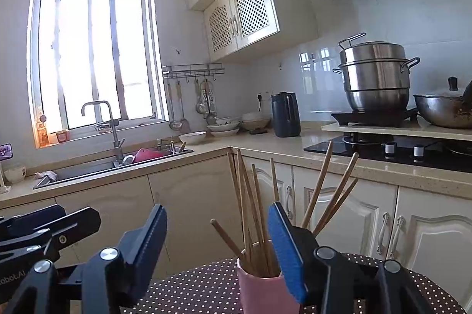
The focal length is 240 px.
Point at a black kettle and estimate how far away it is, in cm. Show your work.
Location: (285, 111)
Opposite edges: (272, 115), (299, 113)
Size in pixels = √((299 − 272)² + (115 − 113)²) = 27 px
True size ≈ 13.7 cm
Depth = focal length × true size ÷ size in pixels = 240 × 13.7 ÷ 27 = 121.8 cm
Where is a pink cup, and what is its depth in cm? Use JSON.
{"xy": [268, 305], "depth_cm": 22.6}
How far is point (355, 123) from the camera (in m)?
0.740
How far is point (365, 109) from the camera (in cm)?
70.2
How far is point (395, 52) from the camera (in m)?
0.571
